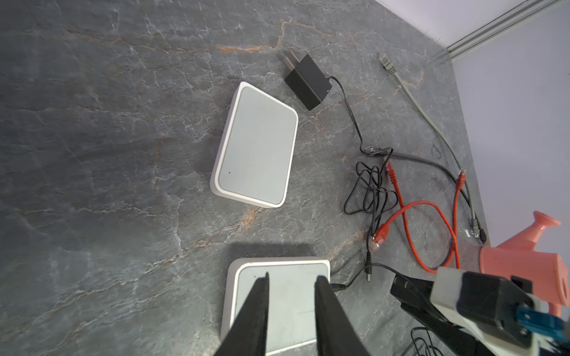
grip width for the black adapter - 40 millimetres
